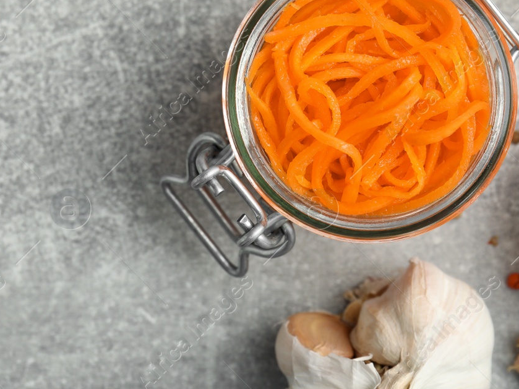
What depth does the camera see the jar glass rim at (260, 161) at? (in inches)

Around 10.6 in.

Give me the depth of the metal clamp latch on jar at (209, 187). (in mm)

Around 308 mm.

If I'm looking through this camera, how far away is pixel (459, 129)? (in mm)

Around 258 mm.

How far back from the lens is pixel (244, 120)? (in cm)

Around 26.9 cm.

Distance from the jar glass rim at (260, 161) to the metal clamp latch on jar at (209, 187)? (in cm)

Around 4.3 cm.

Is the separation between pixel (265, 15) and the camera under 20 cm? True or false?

False.

